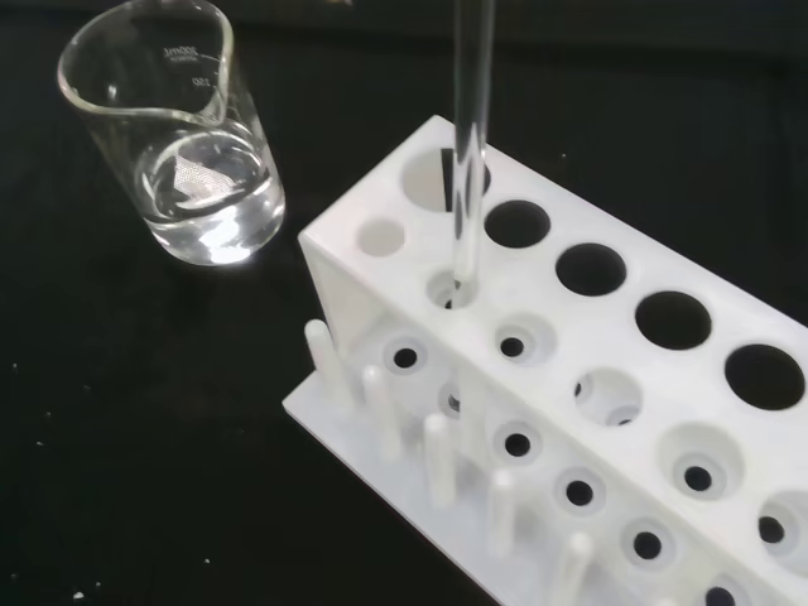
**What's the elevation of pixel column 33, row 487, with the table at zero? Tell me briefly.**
Measured up from the table, pixel column 33, row 487 is at 0.0cm.

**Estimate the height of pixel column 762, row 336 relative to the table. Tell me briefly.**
Measured up from the table, pixel column 762, row 336 is at 8.9cm.

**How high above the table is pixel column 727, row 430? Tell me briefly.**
Relative to the table, the height of pixel column 727, row 430 is 8.9cm.

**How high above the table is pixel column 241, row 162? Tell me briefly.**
Measured up from the table, pixel column 241, row 162 is at 5.2cm.

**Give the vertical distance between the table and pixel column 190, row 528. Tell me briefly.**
Measured up from the table, pixel column 190, row 528 is at 0.0cm.

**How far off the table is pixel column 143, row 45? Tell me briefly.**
Pixel column 143, row 45 is 8.1cm above the table.

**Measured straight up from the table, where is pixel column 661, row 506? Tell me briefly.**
Relative to the table, the height of pixel column 661, row 506 is 8.9cm.

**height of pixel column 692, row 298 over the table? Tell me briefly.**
Relative to the table, the height of pixel column 692, row 298 is 8.8cm.

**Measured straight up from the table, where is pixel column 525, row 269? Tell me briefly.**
Measured up from the table, pixel column 525, row 269 is at 8.9cm.

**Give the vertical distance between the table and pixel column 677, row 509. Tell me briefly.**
Pixel column 677, row 509 is 9.0cm above the table.

